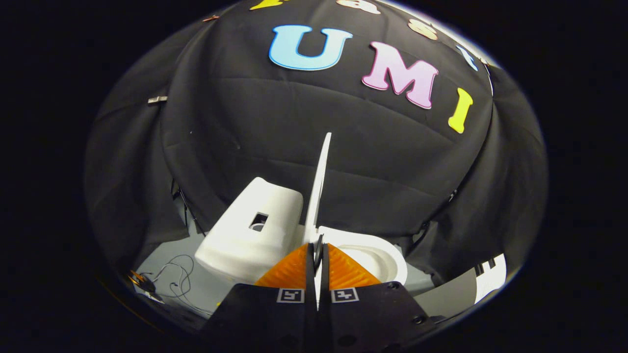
### Find the distance between the tank at (250, 235) and the camera. I need it in centimeters. Roughly is fine. Number only.
33

### Do you think the point at (272, 142) or the point at (271, 284) is closer to the camera?
point at (271, 284)

### Please report the distance between the lens and the point at (406, 194). I need it in centimeters. Roughly is fine. Number only.
86

### Range to the point at (313, 302) (centimeters)? Roughly is fine. Number only.
6

### Okay, how far behind the point at (395, 181) does the point at (411, 272) sit (centimeters)? Roughly is fine. Number only.
16

### I want to know how far the point at (182, 189) is from the camera. I need it in centimeters. Roughly is fine. Number only.
73

